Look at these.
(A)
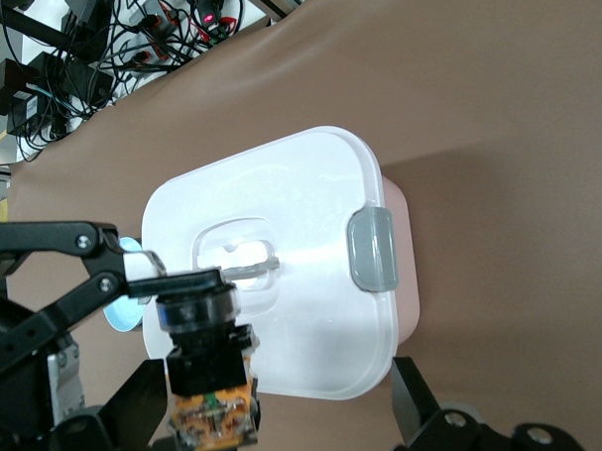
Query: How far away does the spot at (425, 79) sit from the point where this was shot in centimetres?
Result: 44.2 centimeters
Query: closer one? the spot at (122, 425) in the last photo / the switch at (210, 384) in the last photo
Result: the spot at (122, 425) in the last photo
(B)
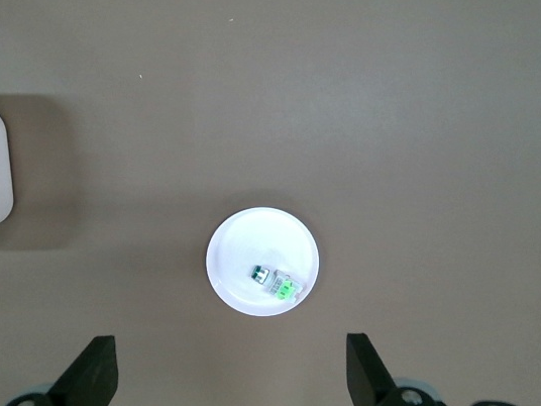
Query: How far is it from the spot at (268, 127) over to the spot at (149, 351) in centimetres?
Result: 44.2 centimeters
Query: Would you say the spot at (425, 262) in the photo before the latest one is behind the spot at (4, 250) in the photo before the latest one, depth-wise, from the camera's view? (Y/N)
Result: Y
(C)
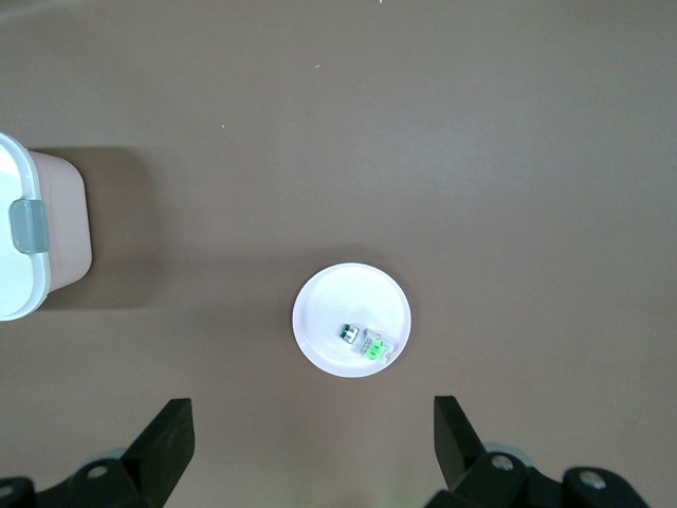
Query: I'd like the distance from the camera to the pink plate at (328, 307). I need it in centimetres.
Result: 64.8 centimeters
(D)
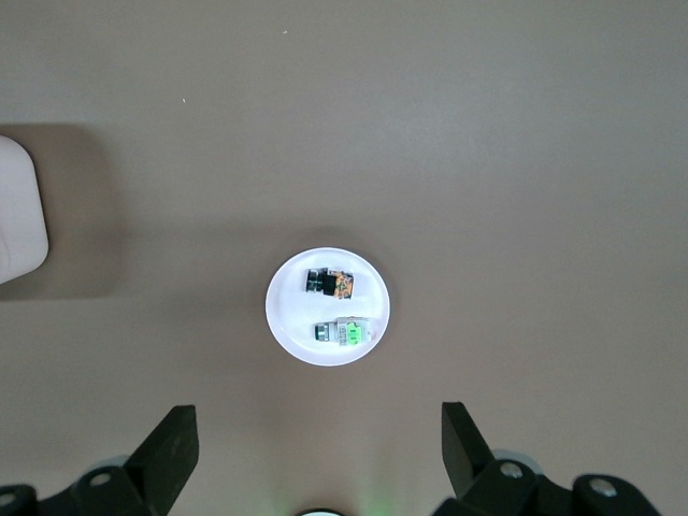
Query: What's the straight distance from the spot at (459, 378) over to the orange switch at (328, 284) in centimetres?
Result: 26.4 centimeters
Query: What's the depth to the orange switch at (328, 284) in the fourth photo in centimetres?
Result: 60.7 centimeters
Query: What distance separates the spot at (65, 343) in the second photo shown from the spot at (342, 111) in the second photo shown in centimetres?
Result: 62.4 centimeters
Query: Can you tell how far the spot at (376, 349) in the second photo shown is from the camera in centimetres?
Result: 68.8 centimeters
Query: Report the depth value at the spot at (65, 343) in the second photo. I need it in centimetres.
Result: 68.0 centimeters
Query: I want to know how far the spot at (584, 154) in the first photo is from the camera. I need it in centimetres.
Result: 34.8 centimeters
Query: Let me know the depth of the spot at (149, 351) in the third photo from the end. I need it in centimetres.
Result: 68.4 centimeters
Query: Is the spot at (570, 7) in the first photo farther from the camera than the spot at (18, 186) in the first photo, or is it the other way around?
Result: the spot at (18, 186) in the first photo
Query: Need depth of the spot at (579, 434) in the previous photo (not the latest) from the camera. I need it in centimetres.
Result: 67.3 centimeters
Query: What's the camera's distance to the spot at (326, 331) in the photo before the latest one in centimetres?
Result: 65.5 centimeters
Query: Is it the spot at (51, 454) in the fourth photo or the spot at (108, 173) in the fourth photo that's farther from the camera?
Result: the spot at (51, 454) in the fourth photo
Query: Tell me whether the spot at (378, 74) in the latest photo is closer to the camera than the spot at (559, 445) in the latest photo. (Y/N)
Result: Y
